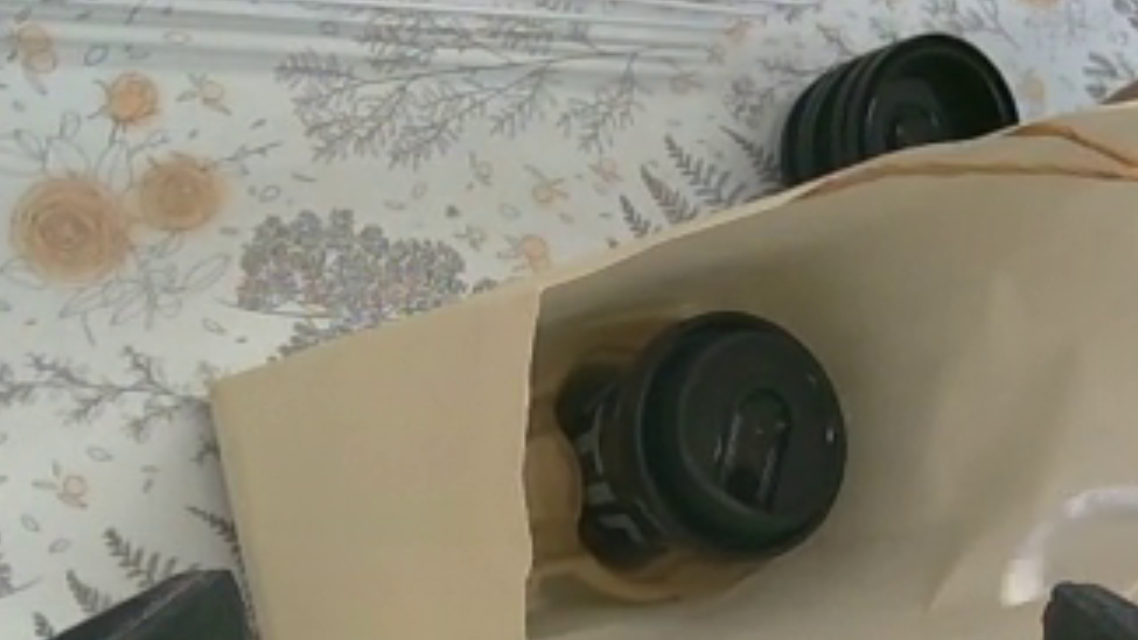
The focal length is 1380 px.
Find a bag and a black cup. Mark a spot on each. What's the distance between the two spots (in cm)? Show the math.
Bag: at (1024, 326), depth ≈ 42.8 cm
Black cup: at (705, 442), depth ≈ 46.4 cm
Offset in the image plane ≈ 10.4 cm
Depth offset = 46.4 - 42.8 = 3.6 cm
Distance = √(offset in the image plane² + depth offset²) = √(10.4² + 3.6²) = 11.0 cm
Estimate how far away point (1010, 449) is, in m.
0.430
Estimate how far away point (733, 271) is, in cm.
48.4
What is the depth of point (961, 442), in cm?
45.2
